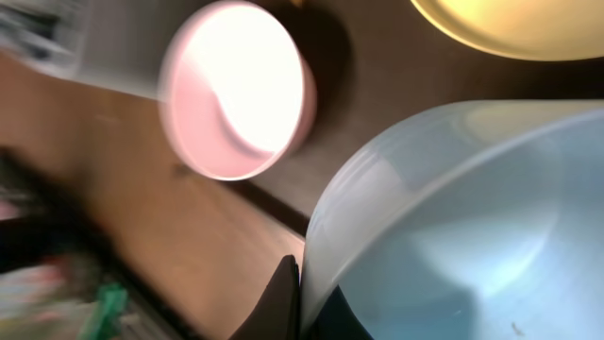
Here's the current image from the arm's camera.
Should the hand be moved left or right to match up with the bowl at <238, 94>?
The bowl at <238, 94>? left.
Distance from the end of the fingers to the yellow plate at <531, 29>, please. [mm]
Approximately 187mm.
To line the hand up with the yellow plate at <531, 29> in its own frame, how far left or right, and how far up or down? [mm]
Move 129mm right and 71mm up.
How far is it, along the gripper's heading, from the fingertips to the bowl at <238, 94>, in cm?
Around 18.4cm to go.
